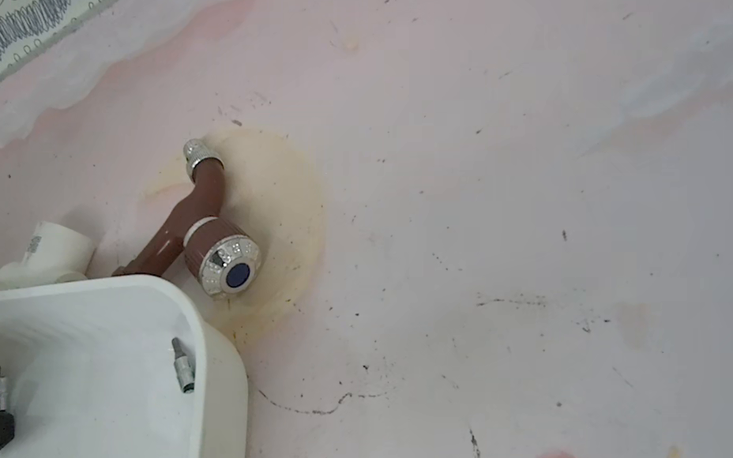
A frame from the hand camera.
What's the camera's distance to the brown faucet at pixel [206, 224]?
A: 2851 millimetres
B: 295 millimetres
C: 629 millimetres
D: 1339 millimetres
B
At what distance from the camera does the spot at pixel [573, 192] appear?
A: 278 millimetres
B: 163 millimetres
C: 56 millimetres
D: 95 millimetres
A
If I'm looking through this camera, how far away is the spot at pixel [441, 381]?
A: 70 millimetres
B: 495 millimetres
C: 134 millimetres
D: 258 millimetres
D
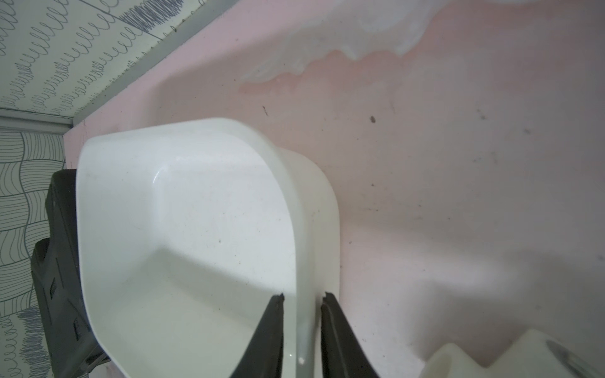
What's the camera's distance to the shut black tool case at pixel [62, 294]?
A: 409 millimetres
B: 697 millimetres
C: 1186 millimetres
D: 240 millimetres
D
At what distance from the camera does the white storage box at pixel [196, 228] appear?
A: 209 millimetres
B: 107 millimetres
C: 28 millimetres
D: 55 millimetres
A
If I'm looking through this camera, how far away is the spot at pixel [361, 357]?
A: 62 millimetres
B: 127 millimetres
A
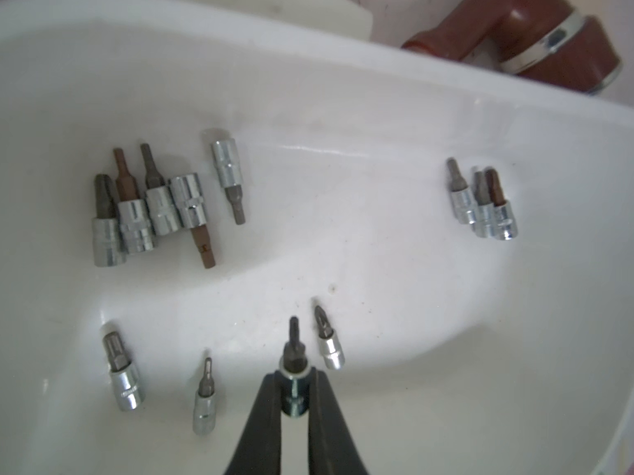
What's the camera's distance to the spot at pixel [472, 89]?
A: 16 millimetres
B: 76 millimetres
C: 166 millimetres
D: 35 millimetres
B
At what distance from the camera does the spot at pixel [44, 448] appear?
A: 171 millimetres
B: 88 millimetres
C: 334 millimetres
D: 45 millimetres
B
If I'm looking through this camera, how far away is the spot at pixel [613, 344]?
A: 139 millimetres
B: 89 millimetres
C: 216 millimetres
A
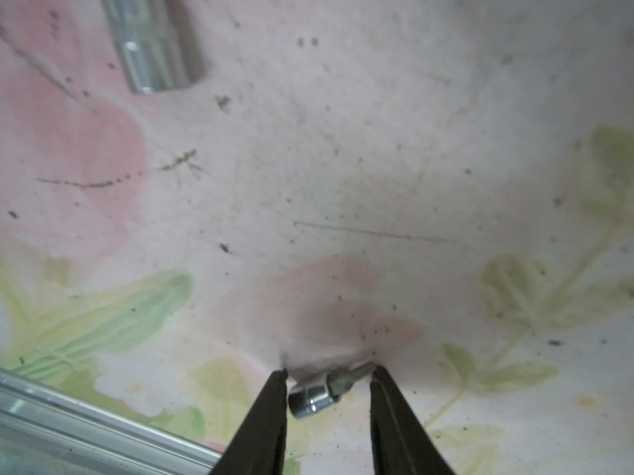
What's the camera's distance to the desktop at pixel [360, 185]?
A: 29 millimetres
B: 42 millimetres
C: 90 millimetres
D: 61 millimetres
D
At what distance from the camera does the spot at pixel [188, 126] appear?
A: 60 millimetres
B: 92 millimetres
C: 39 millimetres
A
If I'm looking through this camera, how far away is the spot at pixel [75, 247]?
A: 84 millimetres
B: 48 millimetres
A
